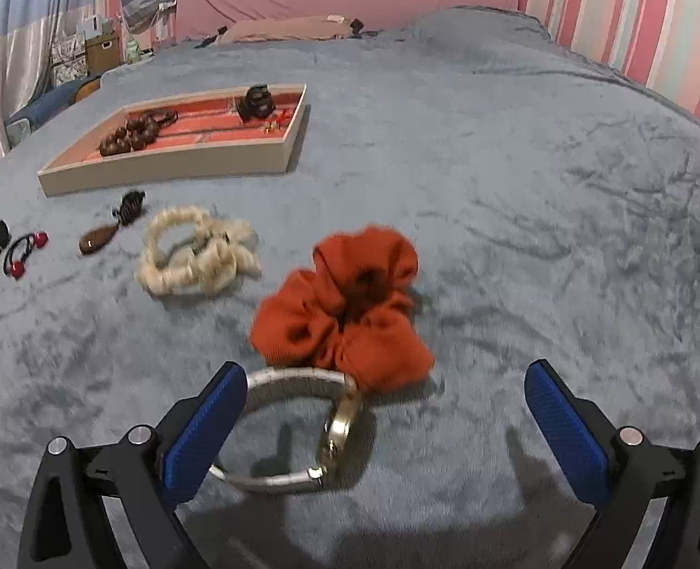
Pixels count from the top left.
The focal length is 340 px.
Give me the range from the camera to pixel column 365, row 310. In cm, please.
The depth is 17.3 cm.
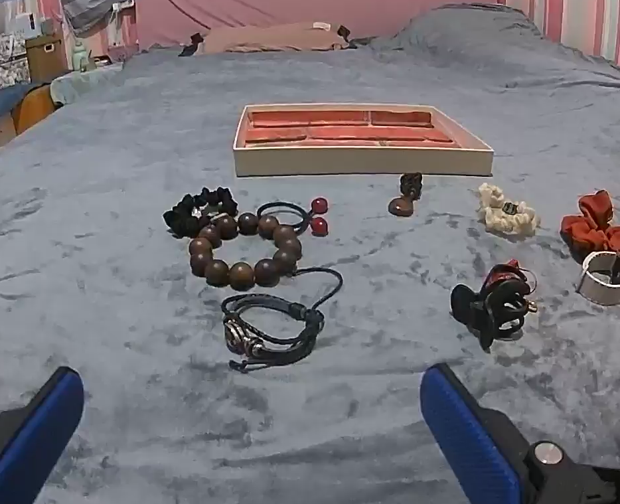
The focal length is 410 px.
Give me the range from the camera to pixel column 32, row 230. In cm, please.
The depth is 37.2 cm.
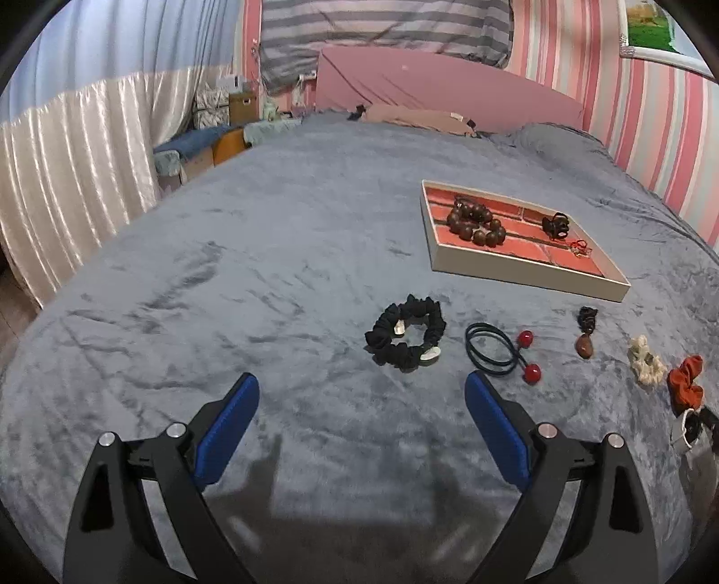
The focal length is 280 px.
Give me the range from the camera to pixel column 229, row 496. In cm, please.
The depth is 12.4 cm.
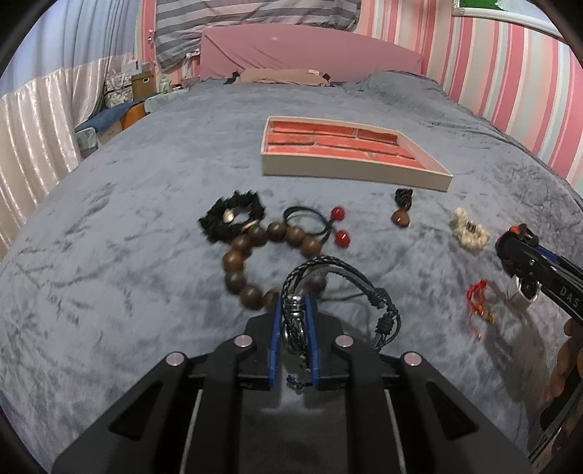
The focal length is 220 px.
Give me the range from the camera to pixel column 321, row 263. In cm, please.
The depth is 14.2 cm.
